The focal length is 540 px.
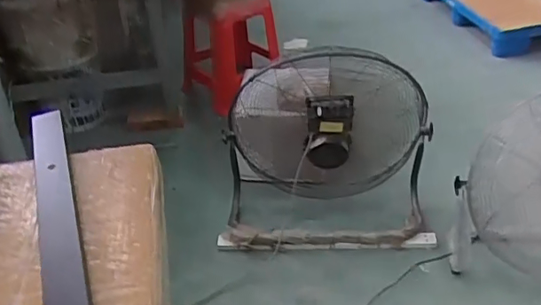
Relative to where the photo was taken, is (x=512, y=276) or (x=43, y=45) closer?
(x=512, y=276)

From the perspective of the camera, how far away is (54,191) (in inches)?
21.53

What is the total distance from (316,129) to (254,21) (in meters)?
0.99

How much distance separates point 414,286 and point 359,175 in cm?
39.4

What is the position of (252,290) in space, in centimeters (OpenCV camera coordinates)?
(-5.0, 37.9, 147.2)

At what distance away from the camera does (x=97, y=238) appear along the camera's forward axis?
20.45 inches

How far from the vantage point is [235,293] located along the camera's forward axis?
1458mm

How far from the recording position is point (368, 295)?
1578 mm

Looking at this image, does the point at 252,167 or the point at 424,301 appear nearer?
the point at 424,301

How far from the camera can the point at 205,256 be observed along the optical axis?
1.58m

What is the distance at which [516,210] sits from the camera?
145.0 centimetres

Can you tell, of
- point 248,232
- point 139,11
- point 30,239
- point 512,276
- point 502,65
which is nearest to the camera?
point 30,239

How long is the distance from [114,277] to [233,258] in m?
1.12

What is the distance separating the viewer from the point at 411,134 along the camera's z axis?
1.59 metres

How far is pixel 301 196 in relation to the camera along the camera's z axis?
1.76 meters

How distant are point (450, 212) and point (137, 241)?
1367 mm

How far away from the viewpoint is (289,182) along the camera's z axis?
1776 mm

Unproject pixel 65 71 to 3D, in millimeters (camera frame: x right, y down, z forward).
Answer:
(-672, -266, 1755)

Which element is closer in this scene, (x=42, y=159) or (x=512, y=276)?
(x=42, y=159)

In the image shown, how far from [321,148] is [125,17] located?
4.140ft

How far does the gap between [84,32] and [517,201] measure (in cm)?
135.6

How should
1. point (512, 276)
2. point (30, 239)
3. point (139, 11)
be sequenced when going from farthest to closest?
point (139, 11) → point (512, 276) → point (30, 239)

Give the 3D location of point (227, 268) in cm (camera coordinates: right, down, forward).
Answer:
(-12.4, 33.3, 154.4)
